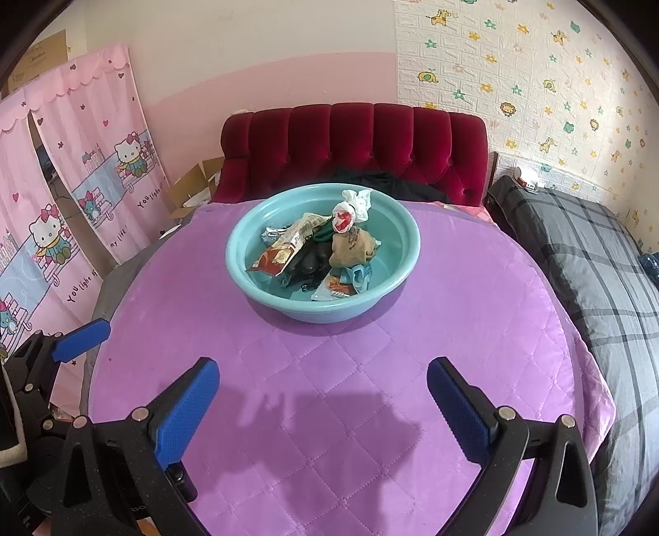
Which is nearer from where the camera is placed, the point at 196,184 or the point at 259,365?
the point at 259,365

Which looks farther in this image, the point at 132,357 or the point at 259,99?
the point at 259,99

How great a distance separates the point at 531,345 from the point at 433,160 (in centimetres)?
90.9

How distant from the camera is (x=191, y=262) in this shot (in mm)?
455

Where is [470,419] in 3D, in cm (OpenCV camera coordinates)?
(5.1, 4.7, 7.0)

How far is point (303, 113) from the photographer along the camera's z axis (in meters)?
0.923

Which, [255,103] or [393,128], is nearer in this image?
[393,128]

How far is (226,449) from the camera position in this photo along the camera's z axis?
0.805ft

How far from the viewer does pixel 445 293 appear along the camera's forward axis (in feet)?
1.176

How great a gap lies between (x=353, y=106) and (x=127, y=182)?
3.986 feet

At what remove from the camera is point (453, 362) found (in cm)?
28.7

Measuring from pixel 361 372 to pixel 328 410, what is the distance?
0.064 m

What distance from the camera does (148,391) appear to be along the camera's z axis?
0.289 metres

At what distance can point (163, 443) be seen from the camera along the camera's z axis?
6.0cm

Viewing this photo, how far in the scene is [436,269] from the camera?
0.390 metres

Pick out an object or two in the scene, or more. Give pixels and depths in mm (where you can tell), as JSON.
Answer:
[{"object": "brown cloth", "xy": [350, 247], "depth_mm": 328}, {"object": "cardboard box", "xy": [193, 190], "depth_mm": 1197}, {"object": "grey plaid cover", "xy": [584, 256]}, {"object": "purple quilted table", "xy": [329, 371], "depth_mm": 308}, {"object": "teal basin", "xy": [244, 276], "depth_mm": 310}, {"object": "knotted white plastic bag", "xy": [350, 212], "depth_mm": 328}]

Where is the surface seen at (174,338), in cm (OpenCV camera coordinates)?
(-24.0, 8.4, 34.8)

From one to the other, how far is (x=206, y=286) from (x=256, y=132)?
0.897 meters
